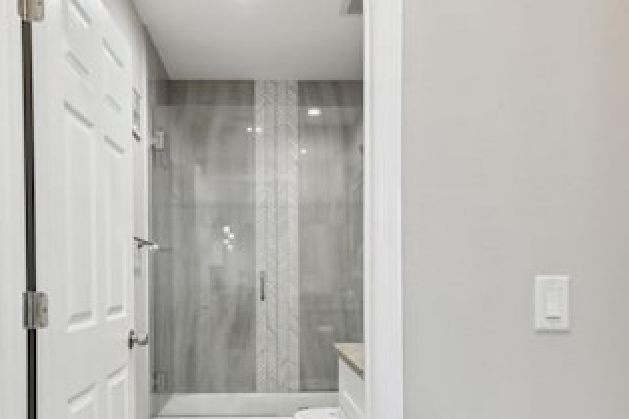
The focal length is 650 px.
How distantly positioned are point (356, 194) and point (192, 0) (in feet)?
6.02

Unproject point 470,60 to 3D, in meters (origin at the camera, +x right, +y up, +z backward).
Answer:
(0.32, 0.30, -1.39)

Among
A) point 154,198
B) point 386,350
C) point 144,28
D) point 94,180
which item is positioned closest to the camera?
point 386,350

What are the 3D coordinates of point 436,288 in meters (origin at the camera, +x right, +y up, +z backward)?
(0.25, -0.16, -1.35)

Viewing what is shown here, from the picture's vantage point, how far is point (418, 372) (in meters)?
1.33

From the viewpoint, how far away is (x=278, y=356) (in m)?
4.33

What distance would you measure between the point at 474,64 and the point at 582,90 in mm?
230

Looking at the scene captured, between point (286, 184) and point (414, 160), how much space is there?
3.13m

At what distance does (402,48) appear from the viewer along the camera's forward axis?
1.37 m

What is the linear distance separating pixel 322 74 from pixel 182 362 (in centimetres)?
210

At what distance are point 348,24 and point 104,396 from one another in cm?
231

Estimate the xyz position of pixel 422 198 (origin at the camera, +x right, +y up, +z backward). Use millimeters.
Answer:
(219, 19, -1361)

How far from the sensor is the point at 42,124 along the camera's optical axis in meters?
1.47

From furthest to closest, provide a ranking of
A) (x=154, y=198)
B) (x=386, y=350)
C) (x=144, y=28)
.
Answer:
(x=154, y=198)
(x=144, y=28)
(x=386, y=350)

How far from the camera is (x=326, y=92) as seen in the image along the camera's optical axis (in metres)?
4.51

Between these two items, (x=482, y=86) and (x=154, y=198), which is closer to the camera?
(x=482, y=86)

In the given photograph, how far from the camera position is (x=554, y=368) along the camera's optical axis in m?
1.35

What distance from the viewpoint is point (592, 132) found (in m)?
1.40

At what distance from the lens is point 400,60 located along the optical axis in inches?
53.9

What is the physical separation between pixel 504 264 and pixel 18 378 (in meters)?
1.04

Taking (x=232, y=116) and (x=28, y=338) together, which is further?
(x=232, y=116)

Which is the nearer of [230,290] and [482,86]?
[482,86]

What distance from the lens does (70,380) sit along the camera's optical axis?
1.57 meters
